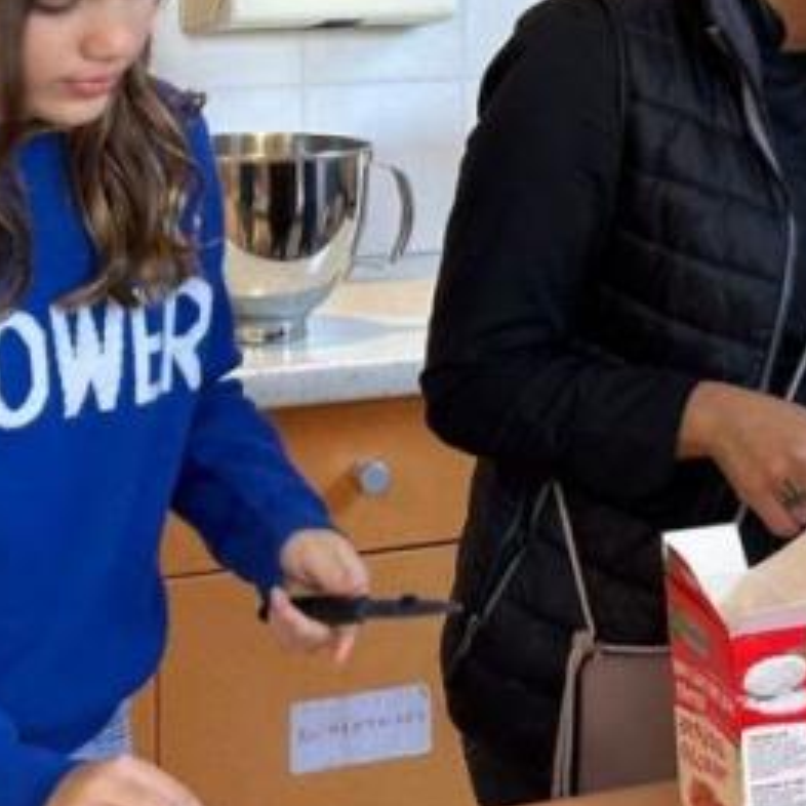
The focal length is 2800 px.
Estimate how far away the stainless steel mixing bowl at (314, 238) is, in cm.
274.6
